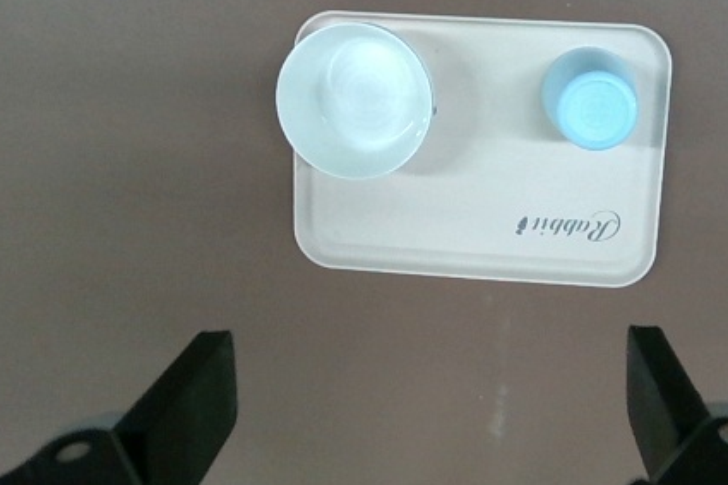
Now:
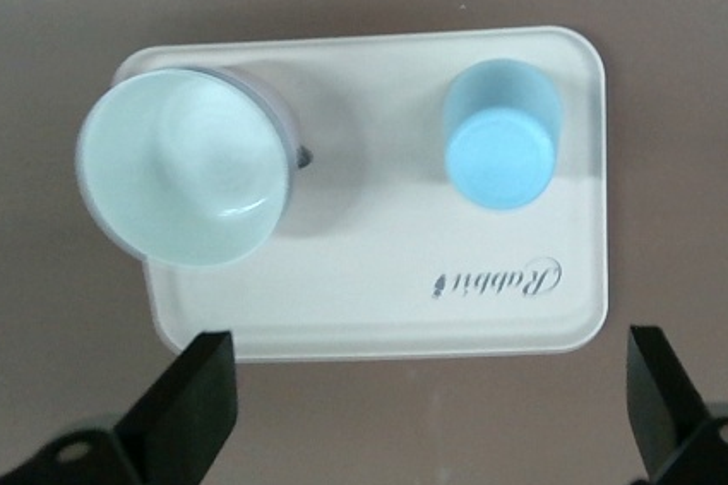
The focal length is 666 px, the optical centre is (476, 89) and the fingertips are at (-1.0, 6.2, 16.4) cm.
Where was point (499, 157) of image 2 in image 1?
[599, 105]
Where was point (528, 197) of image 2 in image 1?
[613, 142]
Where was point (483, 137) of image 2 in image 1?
[589, 90]
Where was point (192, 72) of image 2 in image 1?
[368, 27]
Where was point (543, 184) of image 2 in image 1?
[624, 136]
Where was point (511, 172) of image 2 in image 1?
[606, 117]
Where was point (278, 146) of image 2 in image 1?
[418, 94]
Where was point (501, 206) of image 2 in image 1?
[594, 147]
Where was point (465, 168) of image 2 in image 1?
[572, 112]
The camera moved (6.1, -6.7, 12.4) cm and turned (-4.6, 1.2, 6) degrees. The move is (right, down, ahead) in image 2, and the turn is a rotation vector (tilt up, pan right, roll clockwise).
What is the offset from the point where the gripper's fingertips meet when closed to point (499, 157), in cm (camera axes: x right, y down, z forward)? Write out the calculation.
Match in image 1: (599, 105)
Lens distortion: small
With the camera's turn undone = (599, 105) rotated by (4.6, -1.2, -6) degrees = (583, 39)
Disparity in y = 39 - 157 = -118 px
Pixels from centre = 39 - 89 = -50 px
Depth = (focal length · move down - pixels from centre · move ahead) / disparity = (666 · (-6.7) - (-50) · 12.4) / (-118) = (-4462.2 - (-620)) / (-118) = -3842.2 / (-118) = 32.6 cm
Right of the camera = (x - centre x) · depth / focal length = (499 - 476) · 32.6 / 666 = 1.1 cm
Down from the camera = (y - centre y) · depth / focal length = (157 - 89) · 32.6 / 666 = 3.3 cm
From the fingertips = (right, down, depth) - fingertips = (1.1, 3.3, 32.6) - (-1.0, 6.2, 16.4) = (2.1, -2.9, 16.2) cm
Would the fingertips close on that exact spot? no
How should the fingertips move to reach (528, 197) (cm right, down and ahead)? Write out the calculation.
Match in image 1: (613, 142)
Lens distortion: small
With the camera's turn undone = (613, 142) rotated by (4.6, -1.2, -6) degrees = (600, 75)
Disparity in y = 75 - 197 = -122 px
Pixels from centre = 75 - 89 = -14 px
Depth = (focal length · move down - pixels from centre · move ahead) / disparity = (666 · (-6.7) - (-14) · 12.4) / (-122) = (-4462.2 - (-173.6)) / (-122) = -4288.6 / (-122) = 35.2 cm
Right of the camera = (x - centre x) · depth / focal length = (528 - 476) · 35.2 / 666 = 2.7 cm
Down from the camera = (y - centre y) · depth / focal length = (197 - 89) · 35.2 / 666 = 5.7 cm
From the fingertips = (right, down, depth) - fingertips = (2.7, 5.7, 35.2) - (-1.0, 6.2, 16.4) = (3.7, -0.5, 18.8) cm
Would the fingertips close on that exact spot? no
